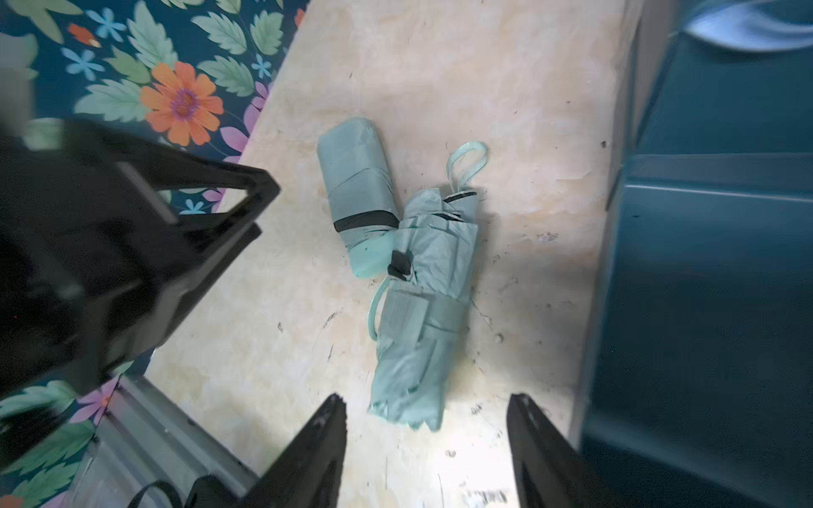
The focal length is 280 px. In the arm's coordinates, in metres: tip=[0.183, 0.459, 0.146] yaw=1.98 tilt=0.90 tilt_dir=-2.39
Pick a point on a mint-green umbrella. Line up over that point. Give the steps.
Mint-green umbrella: at (427, 316)
Spot straight below the gripper: (490, 387)
Gap right in the image: about -0.029 m
Gap up in the image: about 0.043 m
Image right, in the arm's axes = (cos(yaw), sin(yaw)) = (cos(1.98), sin(1.98)) = (-0.398, 0.917)
Image up, in the arm's axes = (-sin(yaw), cos(yaw)) = (-0.917, -0.398)
Move = gap right * image right + gap up * image up = -0.029 * (-0.398, 0.917) + 0.043 * (-0.917, -0.398) = (-0.028, -0.044) m
New position = tip + move = (0.183, 0.459) + (-0.028, -0.044) = (0.155, 0.415) m
Length of the move = sqrt((-0.028)^2 + (-0.044)^2) = 0.052 m
Lined up to begin with (within 0.02 m)? 0.052 >= 0.02, so no
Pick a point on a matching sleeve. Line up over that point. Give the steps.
Matching sleeve: at (356, 176)
Spot straight below the gripper: (490, 387)
Gap right in the image: about -0.107 m
Gap up in the image: about 0.176 m
Image right, in the arm's axes = (cos(yaw), sin(yaw)) = (cos(1.98), sin(1.98)) = (-0.398, 0.917)
Image up, in the arm's axes = (-sin(yaw), cos(yaw)) = (-0.917, -0.398)
Move = gap right * image right + gap up * image up = -0.107 * (-0.398, 0.917) + 0.176 * (-0.917, -0.398) = (-0.119, -0.168) m
New position = tip + move = (0.183, 0.459) + (-0.119, -0.168) = (0.064, 0.291) m
Length of the move = sqrt((-0.119)^2 + (-0.168)^2) = 0.206 m
Lined up to begin with (within 0.02 m)? 0.206 >= 0.02, so no
